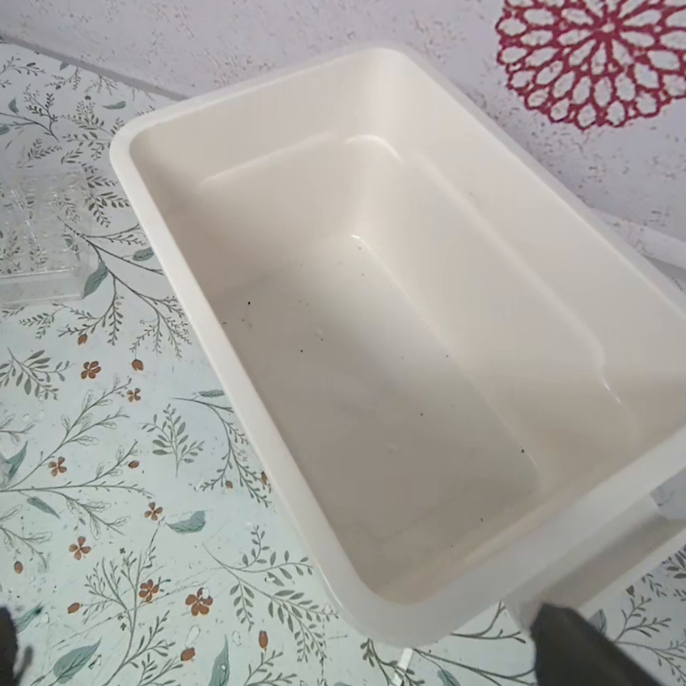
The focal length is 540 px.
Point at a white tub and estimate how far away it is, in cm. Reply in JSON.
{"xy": [473, 374], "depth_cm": 44.8}
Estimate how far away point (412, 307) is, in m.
0.486
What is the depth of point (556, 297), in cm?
34.5
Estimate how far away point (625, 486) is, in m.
0.234
